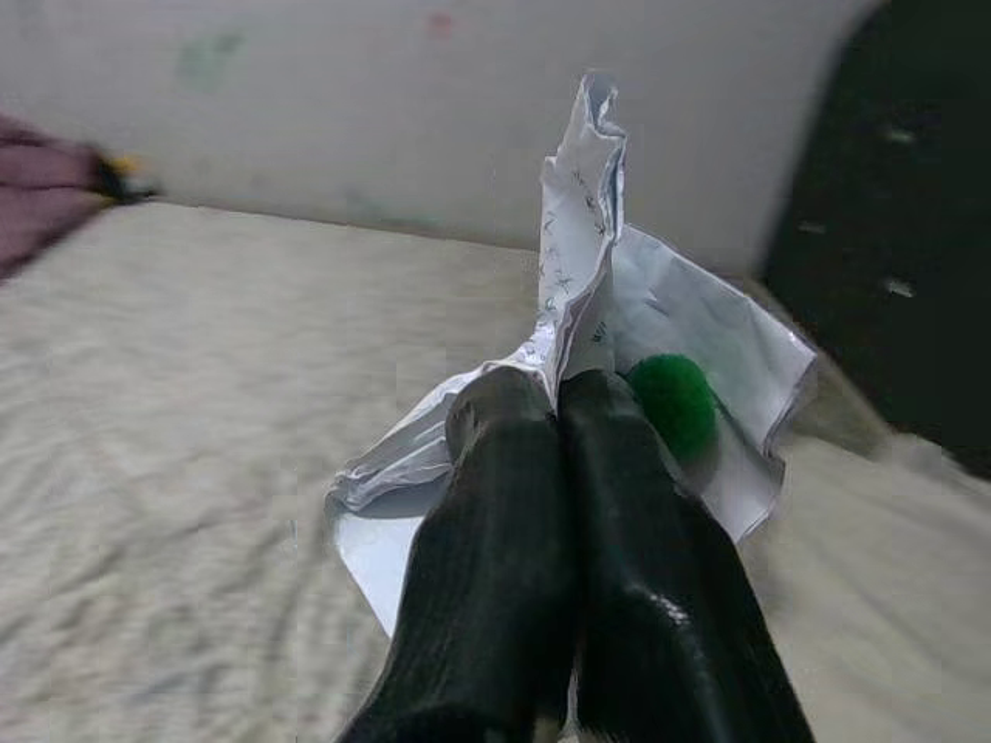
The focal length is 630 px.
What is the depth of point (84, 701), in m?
0.444
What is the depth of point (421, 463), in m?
0.117
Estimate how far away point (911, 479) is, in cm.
53.5
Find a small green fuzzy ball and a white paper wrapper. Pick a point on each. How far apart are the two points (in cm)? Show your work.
Small green fuzzy ball: pixel (669, 383), depth ≈ 11.3 cm
White paper wrapper: pixel (621, 301), depth ≈ 12.1 cm
Gap across the image ≈ 1.7 cm
Depth gap = 12.1 − 11.3 = 0.8 cm
Straight-line distance = √(gap across the image² + depth gap²) = √(1.7² + 0.8²) = 1.9 cm
